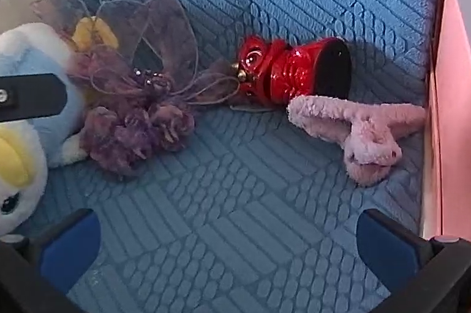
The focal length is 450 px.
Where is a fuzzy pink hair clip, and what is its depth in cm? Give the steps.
Pixel: (369, 132)
Opposite edges: (350, 177), (357, 102)
Span in pixels = √((357 − 350)² + (177 − 102)²) = 75 px
True span ≈ 5.1 cm
Distance from the camera = focal length × true span / span in pixels = 450 × 5.1 / 75 = 30.6 cm
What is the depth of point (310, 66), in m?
0.32
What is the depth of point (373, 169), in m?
0.29
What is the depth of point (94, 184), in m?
0.34
